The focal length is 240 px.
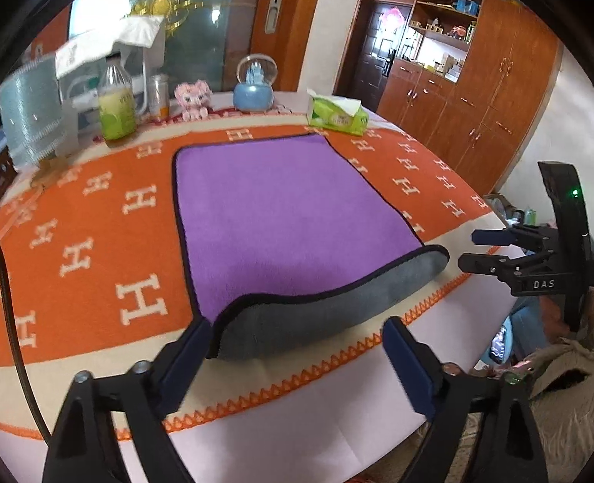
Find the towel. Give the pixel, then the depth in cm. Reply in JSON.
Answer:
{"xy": [296, 214], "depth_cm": 28.0}

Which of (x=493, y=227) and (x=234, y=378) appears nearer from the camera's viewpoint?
(x=234, y=378)

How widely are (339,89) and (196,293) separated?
3.60 m

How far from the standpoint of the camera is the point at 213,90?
67.0 cm

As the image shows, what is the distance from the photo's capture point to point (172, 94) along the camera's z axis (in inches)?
23.60

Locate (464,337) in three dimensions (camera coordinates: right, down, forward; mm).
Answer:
(200, 110, 213)

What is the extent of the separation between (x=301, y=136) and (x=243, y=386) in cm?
41.8

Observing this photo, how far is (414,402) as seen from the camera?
0.07 m

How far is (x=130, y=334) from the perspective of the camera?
0.15 metres

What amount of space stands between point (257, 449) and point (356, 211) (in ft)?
0.94

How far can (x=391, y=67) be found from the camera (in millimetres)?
2177

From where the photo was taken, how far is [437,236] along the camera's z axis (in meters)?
0.32

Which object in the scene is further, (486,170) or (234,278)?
(486,170)

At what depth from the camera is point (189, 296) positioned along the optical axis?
0.19 metres

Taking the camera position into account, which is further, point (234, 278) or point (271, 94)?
point (271, 94)

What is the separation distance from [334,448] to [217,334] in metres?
0.13

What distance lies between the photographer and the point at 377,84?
246.3cm

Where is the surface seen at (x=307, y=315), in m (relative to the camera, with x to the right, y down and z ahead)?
(0.009, 0.060, 0.185)
